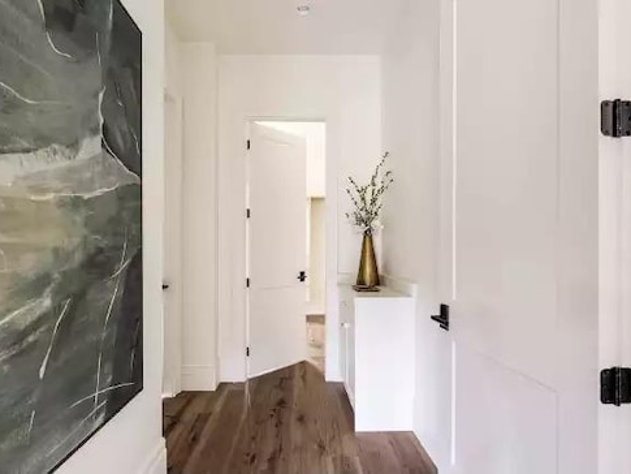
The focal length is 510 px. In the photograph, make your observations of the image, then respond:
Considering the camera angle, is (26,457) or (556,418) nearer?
(26,457)

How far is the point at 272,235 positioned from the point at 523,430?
152 inches

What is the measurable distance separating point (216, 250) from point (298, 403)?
5.06 ft

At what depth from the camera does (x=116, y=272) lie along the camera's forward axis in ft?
5.52

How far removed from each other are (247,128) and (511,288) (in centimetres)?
371

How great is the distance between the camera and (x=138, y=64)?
200 cm

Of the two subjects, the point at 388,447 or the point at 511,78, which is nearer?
the point at 511,78

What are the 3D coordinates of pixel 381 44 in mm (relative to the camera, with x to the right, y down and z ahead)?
(593, -1723, 4590)

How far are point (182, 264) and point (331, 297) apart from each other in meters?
1.42

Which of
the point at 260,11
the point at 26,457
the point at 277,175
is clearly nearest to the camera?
the point at 26,457

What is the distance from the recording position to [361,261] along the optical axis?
171 inches

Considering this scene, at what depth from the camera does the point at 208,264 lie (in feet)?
15.0

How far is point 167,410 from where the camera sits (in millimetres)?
3929

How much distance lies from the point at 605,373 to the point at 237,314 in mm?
3884

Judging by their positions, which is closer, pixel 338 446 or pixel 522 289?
pixel 522 289

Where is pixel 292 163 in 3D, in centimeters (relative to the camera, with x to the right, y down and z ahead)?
(-26, -80, 551)

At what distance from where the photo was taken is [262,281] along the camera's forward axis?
5061 millimetres

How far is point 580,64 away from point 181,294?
3.78 meters

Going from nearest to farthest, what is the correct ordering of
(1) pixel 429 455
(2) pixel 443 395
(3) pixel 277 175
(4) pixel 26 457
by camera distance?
(4) pixel 26 457, (2) pixel 443 395, (1) pixel 429 455, (3) pixel 277 175

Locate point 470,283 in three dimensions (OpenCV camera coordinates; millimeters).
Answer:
(556, 166, 1853)

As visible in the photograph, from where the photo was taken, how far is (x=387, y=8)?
3831 mm

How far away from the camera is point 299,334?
18.7 ft

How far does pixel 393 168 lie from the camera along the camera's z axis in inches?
174
